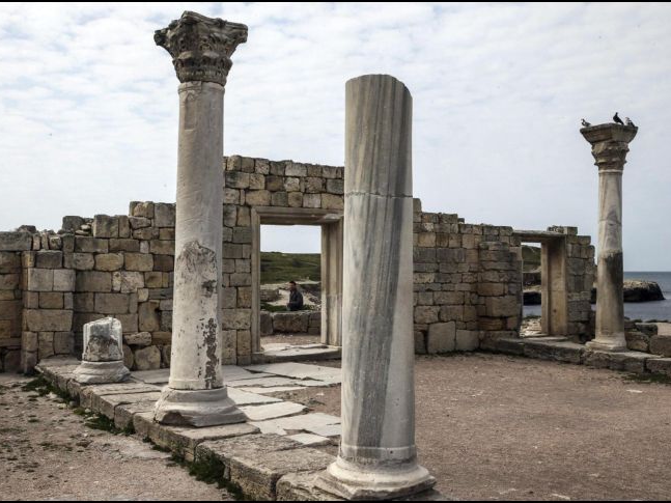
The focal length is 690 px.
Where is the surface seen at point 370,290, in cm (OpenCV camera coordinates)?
(22, 24, 432)

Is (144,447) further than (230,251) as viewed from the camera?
No

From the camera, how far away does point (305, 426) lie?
23.1ft

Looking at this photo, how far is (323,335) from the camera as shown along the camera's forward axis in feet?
45.5

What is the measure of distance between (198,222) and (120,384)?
331cm

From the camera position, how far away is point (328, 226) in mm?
13738

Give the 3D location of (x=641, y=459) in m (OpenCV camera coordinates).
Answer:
(2.68, 1.83, 6.17)

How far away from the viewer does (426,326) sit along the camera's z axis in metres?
14.7

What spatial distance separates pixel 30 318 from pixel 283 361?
4.35 m

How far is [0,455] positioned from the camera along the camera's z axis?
6.14m

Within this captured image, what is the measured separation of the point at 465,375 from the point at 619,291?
149 inches

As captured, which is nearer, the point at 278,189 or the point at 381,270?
the point at 381,270

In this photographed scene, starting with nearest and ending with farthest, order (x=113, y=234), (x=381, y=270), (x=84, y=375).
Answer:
(x=381, y=270) → (x=84, y=375) → (x=113, y=234)

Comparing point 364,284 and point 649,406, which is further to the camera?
point 649,406

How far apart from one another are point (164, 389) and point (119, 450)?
76cm

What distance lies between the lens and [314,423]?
23.7 ft

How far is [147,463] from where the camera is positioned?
5.91m

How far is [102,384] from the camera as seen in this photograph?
8.86 m

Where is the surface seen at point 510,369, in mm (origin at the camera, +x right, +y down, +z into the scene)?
(3087, 2085, 12348)

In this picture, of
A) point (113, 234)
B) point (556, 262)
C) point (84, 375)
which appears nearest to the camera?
point (84, 375)

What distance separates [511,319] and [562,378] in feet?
12.9

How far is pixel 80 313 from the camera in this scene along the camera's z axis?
36.4 feet

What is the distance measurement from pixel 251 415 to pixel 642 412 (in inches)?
188
